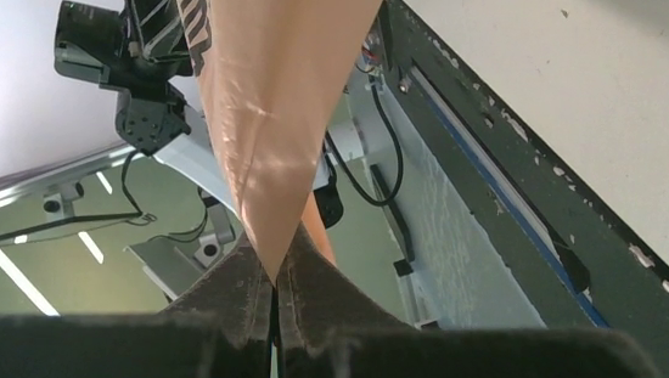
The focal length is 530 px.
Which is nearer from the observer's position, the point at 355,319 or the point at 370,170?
the point at 355,319

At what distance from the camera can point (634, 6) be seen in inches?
6.27

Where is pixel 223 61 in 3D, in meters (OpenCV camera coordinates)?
(-0.023, -0.027, 0.106)

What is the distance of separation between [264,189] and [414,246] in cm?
66.3

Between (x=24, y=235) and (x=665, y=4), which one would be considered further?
(x=24, y=235)

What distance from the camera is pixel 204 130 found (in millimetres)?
584

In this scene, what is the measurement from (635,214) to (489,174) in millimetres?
135

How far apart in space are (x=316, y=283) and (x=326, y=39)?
48mm

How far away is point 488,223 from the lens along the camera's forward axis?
1.190ft

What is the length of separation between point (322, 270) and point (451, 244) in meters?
0.422

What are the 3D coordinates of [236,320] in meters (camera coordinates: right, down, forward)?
(-0.014, 0.018, 0.072)

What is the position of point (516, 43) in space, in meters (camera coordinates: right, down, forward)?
(0.081, -0.066, 0.241)

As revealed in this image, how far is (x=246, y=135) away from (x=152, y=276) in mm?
734

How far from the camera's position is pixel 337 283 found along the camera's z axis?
0.299 ft

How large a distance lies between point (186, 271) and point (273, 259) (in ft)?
2.702

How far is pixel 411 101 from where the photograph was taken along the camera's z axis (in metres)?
0.456

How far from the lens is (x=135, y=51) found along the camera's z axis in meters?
0.415

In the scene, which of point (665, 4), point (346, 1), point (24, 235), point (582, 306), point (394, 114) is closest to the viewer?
point (346, 1)

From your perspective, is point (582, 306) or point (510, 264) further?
point (510, 264)

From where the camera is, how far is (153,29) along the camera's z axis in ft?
1.268

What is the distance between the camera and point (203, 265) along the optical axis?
961mm

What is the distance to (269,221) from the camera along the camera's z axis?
0.336 ft

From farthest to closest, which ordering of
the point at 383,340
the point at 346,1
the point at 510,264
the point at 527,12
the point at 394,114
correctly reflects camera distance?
1. the point at 394,114
2. the point at 510,264
3. the point at 527,12
4. the point at 346,1
5. the point at 383,340
